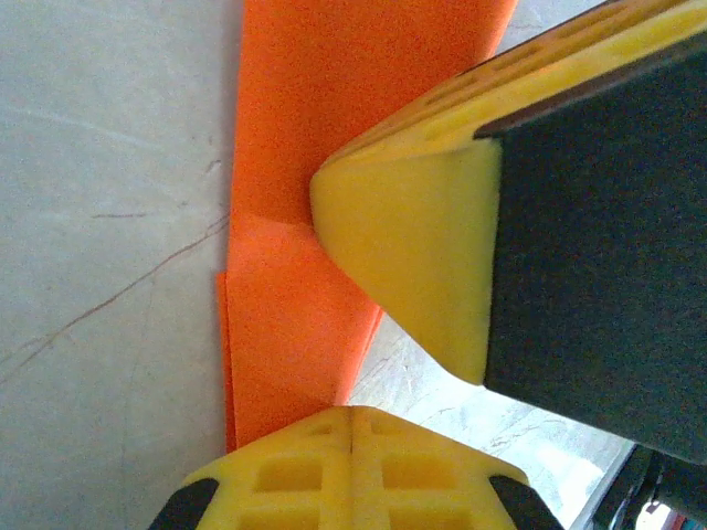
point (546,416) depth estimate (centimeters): 19.1
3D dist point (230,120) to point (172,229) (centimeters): 1.9
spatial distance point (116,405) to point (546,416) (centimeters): 18.1
